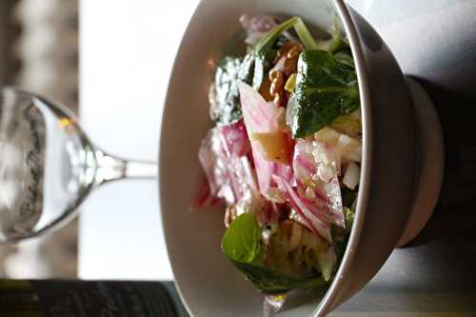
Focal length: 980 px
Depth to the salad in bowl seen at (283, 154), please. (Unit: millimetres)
397 mm
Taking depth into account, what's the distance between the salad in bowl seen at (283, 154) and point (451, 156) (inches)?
2.6 in
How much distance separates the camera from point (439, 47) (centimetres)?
39.9 cm
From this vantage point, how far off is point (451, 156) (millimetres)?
386 mm
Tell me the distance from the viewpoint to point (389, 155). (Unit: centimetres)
33.9 cm
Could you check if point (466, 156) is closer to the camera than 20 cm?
Nope
